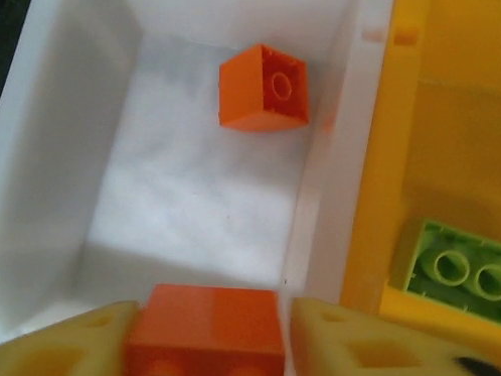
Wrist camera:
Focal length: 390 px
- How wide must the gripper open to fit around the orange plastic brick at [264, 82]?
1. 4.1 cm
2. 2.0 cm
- 1.
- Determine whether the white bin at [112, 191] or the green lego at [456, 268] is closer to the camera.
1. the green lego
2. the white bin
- 1.
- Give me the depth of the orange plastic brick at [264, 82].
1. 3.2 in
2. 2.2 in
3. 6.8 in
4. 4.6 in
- 3.
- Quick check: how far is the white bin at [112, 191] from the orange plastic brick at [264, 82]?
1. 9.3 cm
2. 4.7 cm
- 1.
